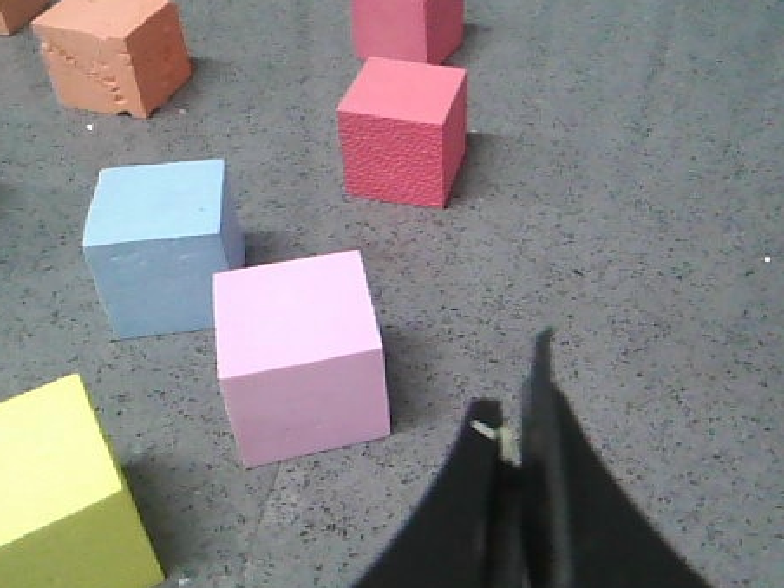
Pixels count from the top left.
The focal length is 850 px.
What horizontal-and-vertical displacement aligns the gripper with the yellow cube located at (x=51, y=543)?
Roughly 15.1 cm to the left and 12.3 cm down.
Let me know the depth of the yellow cube located at (x=51, y=543).
Approximately 28.0 cm.
Tell me whether the pink cube located at (x=297, y=339) is left or right of the end effector.
The answer is left.
How far is the pink cube located at (x=297, y=339) beyond where the jaws currently end, along the gripper axis?
Roughly 20.4 cm ahead of the tips.
